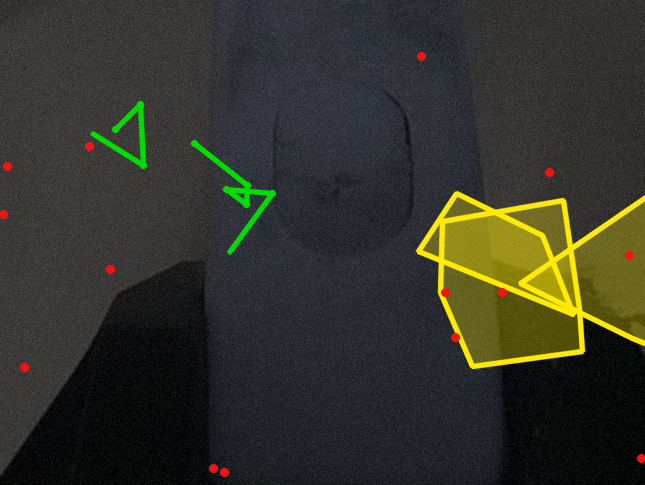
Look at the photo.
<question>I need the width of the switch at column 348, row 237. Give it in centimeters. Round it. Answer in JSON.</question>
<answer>{"value_cm": 1}</answer>
